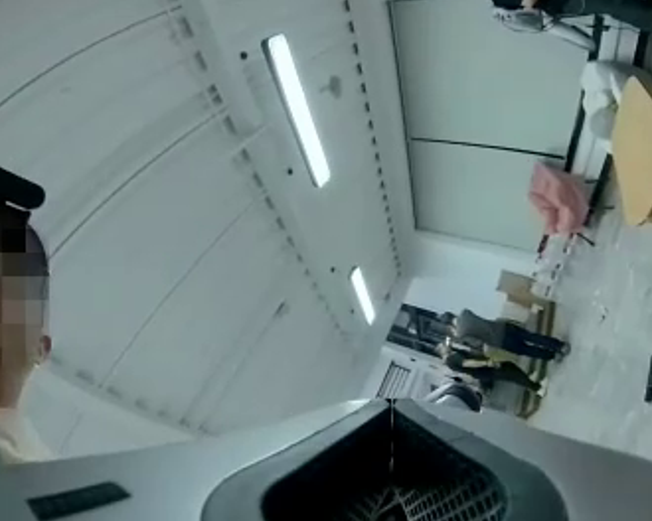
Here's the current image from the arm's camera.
Q: What is the depth value of the surface at 520,237?
(a) 390 centimeters
(b) 697 centimeters
A: a
Q: Which is the far one, the surface at 334,156 or the surface at 200,143?
(a) the surface at 334,156
(b) the surface at 200,143
A: a
Q: Does the surface at 275,393 lie farther from the camera than the surface at 631,417?
(a) No
(b) Yes
A: b
Q: From the camera, how far is the surface at 558,336?
(a) 319 centimeters
(b) 593 centimeters
A: a
Q: I want to know how far the surface at 627,36 is from the camera.
(a) 34 centimeters
(b) 87 centimeters
(c) 139 centimeters
(d) 54 centimeters
A: c
Q: If you measured straight from the surface at 200,143 to the surface at 631,417 with a ruler, what would you get?
(a) 179 centimeters
(b) 317 centimeters
(c) 56 centimeters
(d) 100 centimeters
A: b
Q: How far is the surface at 558,336 to the surface at 275,393?
(a) 367 centimeters
(b) 209 centimeters
A: a
